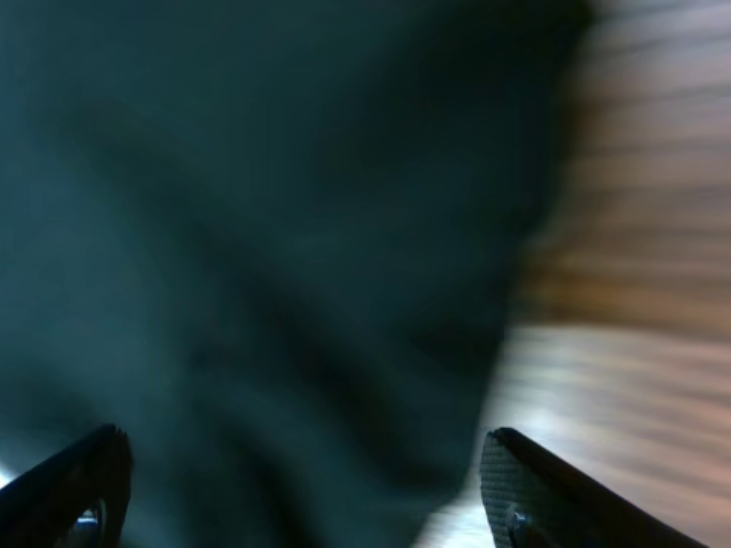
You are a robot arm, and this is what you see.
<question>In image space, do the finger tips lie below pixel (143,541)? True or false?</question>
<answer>False.</answer>
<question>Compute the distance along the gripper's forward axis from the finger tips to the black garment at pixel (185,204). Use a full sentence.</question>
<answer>Projected onto the approach axis, the distance from the fingertips to the black garment comes to 6.5 centimetres.</answer>
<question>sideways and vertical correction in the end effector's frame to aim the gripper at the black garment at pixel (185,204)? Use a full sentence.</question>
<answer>The sideways and vertical offset from the gripper's axis to the black garment at pixel (185,204) is 3.5 centimetres to the left and 3.0 centimetres up.</answer>
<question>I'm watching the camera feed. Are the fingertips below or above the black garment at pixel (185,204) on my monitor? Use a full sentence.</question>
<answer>In the photo, the fingertips are below the black garment at pixel (185,204).</answer>
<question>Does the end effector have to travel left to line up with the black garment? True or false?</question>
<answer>true</answer>
